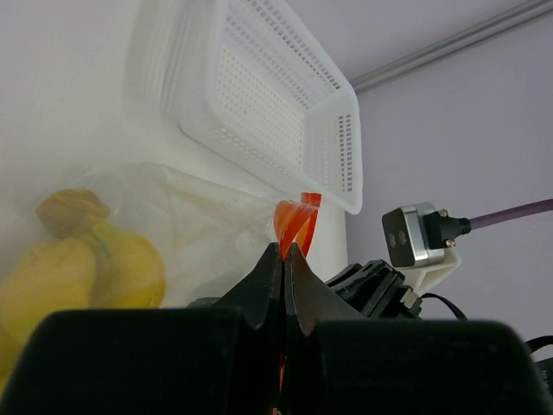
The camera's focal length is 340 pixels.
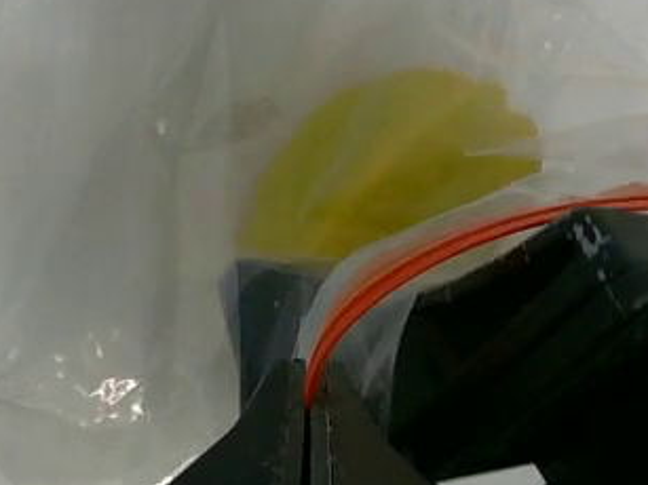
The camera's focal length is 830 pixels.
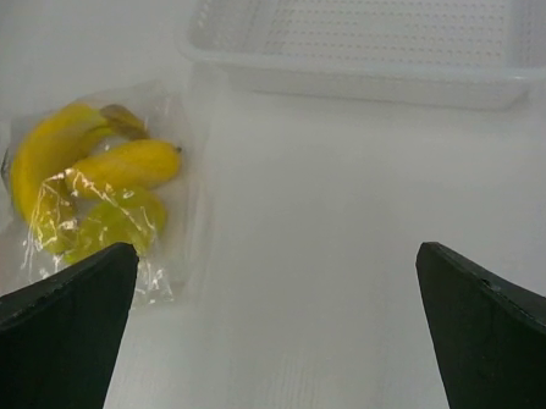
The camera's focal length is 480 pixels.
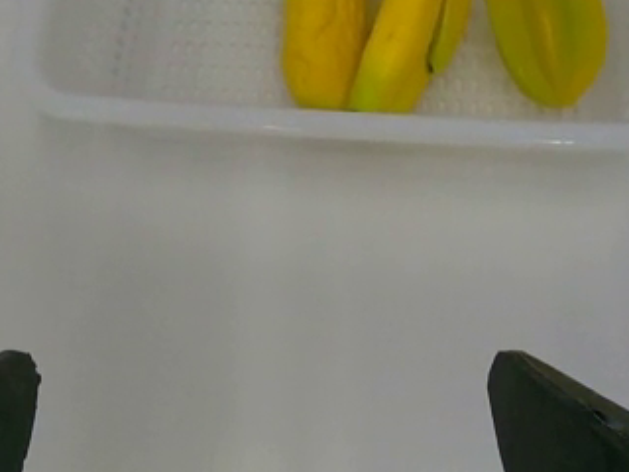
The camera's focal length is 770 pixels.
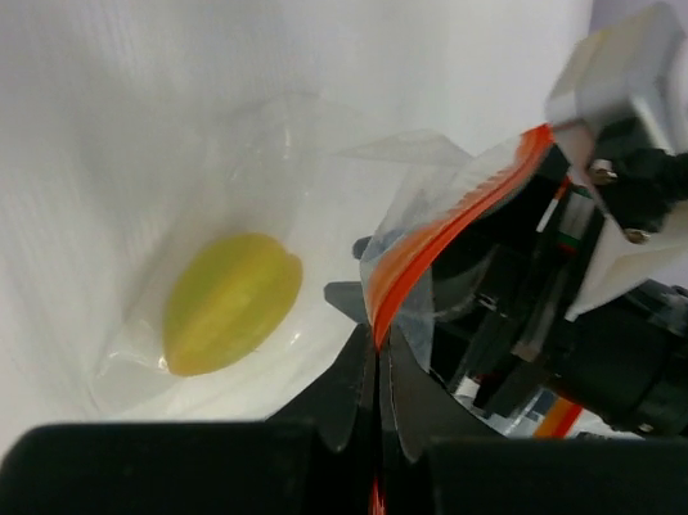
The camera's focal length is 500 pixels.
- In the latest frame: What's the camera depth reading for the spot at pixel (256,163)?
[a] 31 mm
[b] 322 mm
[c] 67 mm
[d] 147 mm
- [b]
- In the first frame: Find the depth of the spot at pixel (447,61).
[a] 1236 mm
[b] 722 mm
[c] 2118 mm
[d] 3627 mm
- [b]
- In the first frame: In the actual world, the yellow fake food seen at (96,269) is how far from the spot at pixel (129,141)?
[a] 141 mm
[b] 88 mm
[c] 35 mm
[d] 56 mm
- [a]
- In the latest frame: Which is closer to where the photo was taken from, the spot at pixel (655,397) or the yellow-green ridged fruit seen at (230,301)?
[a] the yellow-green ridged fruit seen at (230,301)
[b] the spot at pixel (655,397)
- [b]
